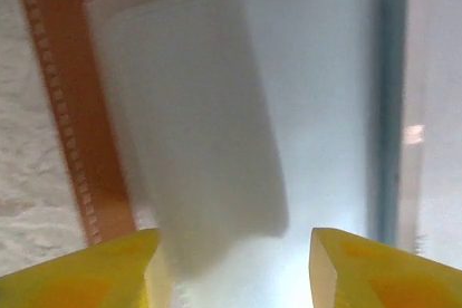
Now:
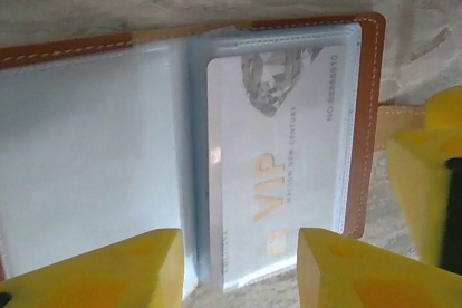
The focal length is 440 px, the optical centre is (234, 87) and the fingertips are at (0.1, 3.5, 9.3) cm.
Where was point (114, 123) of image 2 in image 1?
[270, 65]
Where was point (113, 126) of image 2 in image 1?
[268, 70]
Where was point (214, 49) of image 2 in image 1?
out of view
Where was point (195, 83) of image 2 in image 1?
[391, 14]
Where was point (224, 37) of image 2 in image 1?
out of view
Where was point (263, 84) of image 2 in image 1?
out of view
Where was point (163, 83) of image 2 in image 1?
[343, 12]
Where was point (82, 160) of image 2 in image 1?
[226, 111]
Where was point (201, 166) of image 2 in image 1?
[391, 138]
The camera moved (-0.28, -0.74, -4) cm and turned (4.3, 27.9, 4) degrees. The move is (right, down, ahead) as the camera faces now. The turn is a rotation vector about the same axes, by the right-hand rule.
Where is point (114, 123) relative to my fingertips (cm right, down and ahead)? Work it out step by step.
Same point in image 1: (270, 65)
Lens distortion: small
Corrected for the turn = (270, 65) rotated by (-4.3, -27.9, -4) degrees = (45, 104)
Parallax in x = 45 − 114 = -69 px
Pixels from centre = 45 − 234 = -189 px
Depth = (focal length × move right − pixels from centre × move ahead) ÷ parallax = (440 × (-0.28) − (-189) × (-4)) ÷ (-69) = (-123.2 − 756) ÷ (-69) = -879.2 ÷ (-69) = 12.7 cm
Right of the camera = (x − centre x) × depth ÷ focal length = (114 − 234) × 12.7 ÷ 440 = -3.5 cm
Down from the camera = (y − centre y) × depth ÷ focal length = (123 − 87) × 12.7 ÷ 440 = 1.0 cm
Offset = (right, down, depth) − fingertips = (-3.5, 1.0, 12.7) − (0.1, 3.5, 9.3) = (-3.6, -2.5, 3.4) cm
Is that point where the fingertips would close? no
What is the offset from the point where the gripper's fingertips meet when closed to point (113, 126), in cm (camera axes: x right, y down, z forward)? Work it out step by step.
Same point in image 1: (268, 70)
Lens distortion: small
Corrected for the turn = (268, 70) rotated by (-4.3, -27.9, -4) degrees = (43, 109)
Parallax in x = 43 − 113 = -70 px
Pixels from centre = 43 − 234 = -191 px
Depth = (focal length × move right − pixels from centre × move ahead) ÷ parallax = (440 × (-0.28) − (-191) × (-4)) ÷ (-70) = (-123.2 − 764) ÷ (-70) = -887.2 ÷ (-70) = 12.7 cm
Right of the camera = (x − centre x) × depth ÷ focal length = (113 − 234) × 12.7 ÷ 440 = -3.5 cm
Down from the camera = (y − centre y) × depth ÷ focal length = (126 − 87) × 12.7 ÷ 440 = 1.1 cm
Offset = (right, down, depth) − fingertips = (-3.5, 1.1, 12.7) − (0.1, 3.5, 9.3) = (-3.6, -2.4, 3.4) cm
Is that point where the fingertips would close? no
